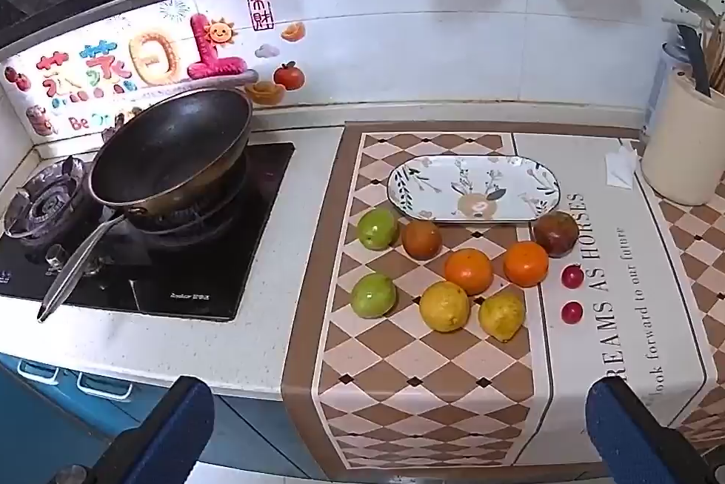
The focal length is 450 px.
Poking the wok so it moves away from the image's vertical centre line: left or right side?
[a] right
[b] left
-> a
If you push the wok toward the centre of the photo, on which side of it are you, left or right?
[a] right
[b] left
-> b
For a narrow frame that holds only half the photo, right or left, which half should go in so the brown fruit seen at (557, 229) is included?
[a] left
[b] right
-> b
